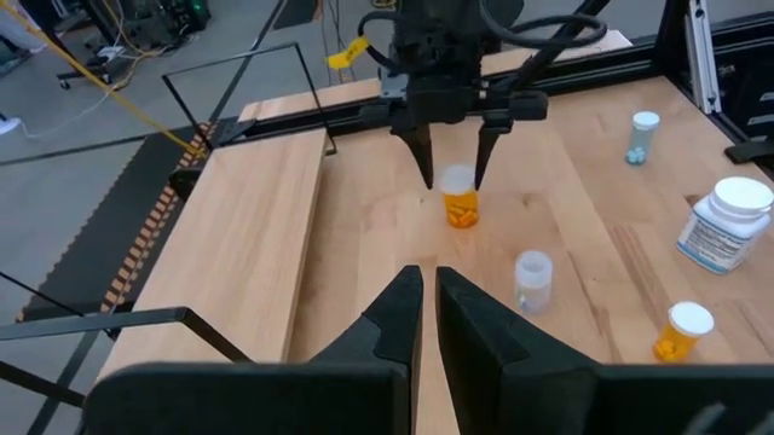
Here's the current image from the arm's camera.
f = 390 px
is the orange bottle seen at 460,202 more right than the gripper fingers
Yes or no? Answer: yes
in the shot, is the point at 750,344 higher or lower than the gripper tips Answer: In the shot, the point at 750,344 appears lower than the gripper tips.
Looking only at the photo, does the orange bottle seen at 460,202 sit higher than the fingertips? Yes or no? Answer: Yes.
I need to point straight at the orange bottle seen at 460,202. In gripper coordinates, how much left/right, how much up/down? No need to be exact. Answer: The gripper should go 7 cm to the right and 7 cm down.
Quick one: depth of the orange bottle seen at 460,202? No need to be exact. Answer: It's roughly 44 cm from the lens.
